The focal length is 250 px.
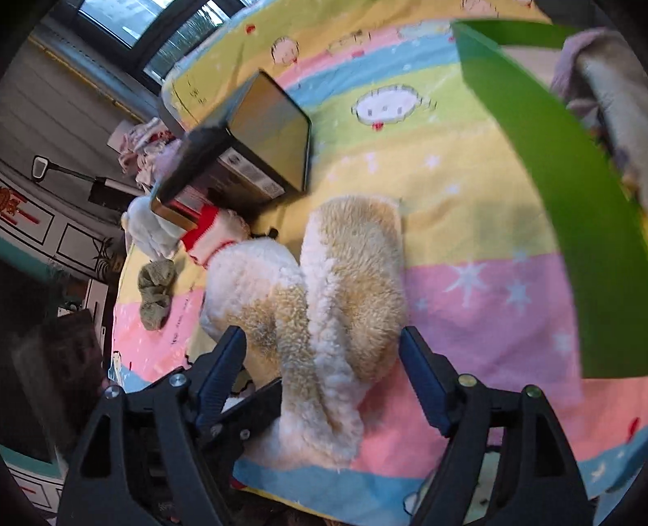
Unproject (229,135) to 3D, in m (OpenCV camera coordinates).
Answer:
(-0.063, -0.085, 0.144)

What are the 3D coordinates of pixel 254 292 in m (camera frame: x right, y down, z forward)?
(-0.035, 0.015, 0.123)

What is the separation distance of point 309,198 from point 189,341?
0.587 feet

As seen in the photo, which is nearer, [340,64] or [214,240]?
[214,240]

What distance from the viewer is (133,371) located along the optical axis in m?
0.276

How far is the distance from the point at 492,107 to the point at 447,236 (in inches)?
4.89

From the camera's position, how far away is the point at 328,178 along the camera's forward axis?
209 millimetres

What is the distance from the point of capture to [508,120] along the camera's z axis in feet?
0.392

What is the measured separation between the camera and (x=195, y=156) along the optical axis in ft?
0.533

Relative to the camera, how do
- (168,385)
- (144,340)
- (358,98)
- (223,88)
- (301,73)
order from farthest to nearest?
(223,88) > (301,73) > (144,340) > (358,98) > (168,385)

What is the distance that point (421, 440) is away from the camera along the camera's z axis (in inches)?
3.85

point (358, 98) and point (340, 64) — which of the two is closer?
point (358, 98)

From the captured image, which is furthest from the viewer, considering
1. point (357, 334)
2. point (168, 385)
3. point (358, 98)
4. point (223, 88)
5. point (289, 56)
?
point (223, 88)

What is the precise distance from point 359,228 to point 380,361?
2.67 inches

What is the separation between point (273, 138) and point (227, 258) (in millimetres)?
110

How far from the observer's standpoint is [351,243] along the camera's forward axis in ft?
0.404

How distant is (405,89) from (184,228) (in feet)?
0.920

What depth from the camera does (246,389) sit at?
0.536 feet

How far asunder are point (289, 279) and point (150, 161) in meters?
0.818

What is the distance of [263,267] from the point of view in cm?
12.7

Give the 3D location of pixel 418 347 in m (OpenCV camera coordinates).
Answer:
(0.038, 0.034, 0.092)

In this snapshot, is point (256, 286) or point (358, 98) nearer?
point (256, 286)

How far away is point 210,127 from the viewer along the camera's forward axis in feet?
0.541
